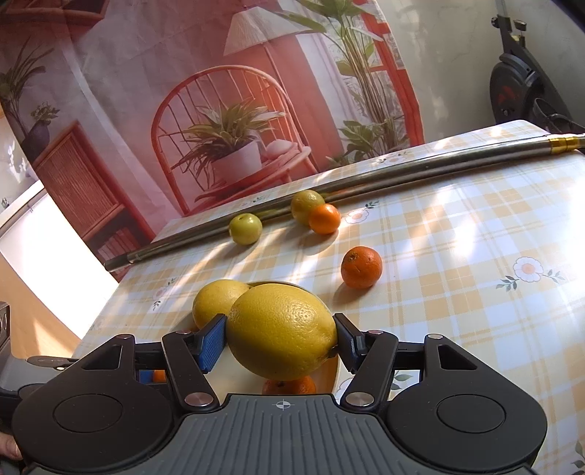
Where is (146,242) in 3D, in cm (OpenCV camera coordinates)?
(-38.8, -3.9, 73.2)

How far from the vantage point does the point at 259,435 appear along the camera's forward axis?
0.145 ft

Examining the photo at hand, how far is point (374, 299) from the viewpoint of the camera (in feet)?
0.741

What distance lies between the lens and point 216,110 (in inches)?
25.34

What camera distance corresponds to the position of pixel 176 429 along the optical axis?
0.150ft

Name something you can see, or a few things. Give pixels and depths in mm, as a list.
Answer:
- loose mandarin [361, 267]: 225 mm
- bench [475, 311]: 166 mm

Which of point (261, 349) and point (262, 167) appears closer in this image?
point (261, 349)

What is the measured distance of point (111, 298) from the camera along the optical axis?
1.613 feet

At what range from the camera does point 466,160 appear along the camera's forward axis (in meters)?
0.284

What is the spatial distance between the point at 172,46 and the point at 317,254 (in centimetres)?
66.5

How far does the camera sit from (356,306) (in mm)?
230

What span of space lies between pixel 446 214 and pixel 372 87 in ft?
2.357

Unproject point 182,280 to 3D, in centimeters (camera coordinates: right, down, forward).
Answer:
(-15.2, 3.9, 40.7)

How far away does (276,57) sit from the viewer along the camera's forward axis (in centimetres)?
62.2

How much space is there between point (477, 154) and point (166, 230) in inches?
26.52

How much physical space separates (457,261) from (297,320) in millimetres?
179

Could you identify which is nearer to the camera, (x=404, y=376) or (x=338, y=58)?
(x=404, y=376)

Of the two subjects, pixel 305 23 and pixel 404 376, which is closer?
pixel 404 376
